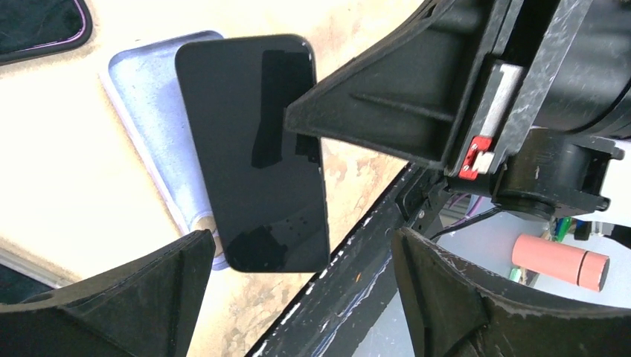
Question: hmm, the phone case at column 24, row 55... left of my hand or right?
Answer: left

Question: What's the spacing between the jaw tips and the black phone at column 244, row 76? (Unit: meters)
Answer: 0.083 m

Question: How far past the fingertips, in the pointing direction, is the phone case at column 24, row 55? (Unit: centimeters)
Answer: 5.3 cm

